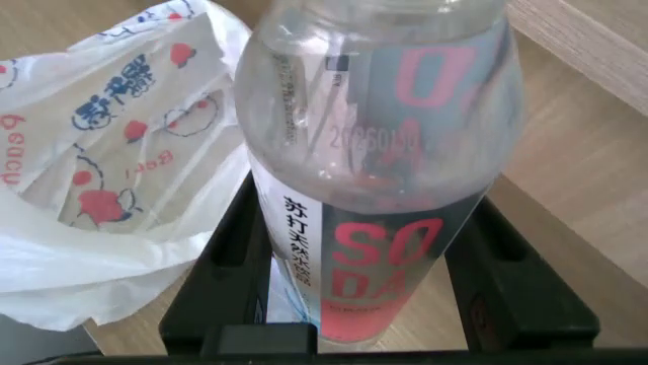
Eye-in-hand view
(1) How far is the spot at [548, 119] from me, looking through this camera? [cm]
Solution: The spot at [548, 119] sits about 38.7 cm away.
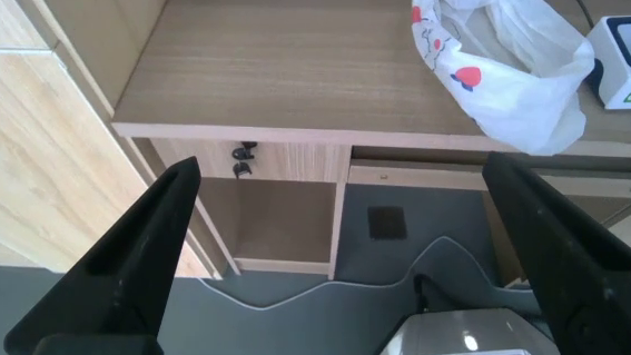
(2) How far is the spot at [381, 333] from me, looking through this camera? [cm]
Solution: The spot at [381, 333] sits about 100.1 cm away.
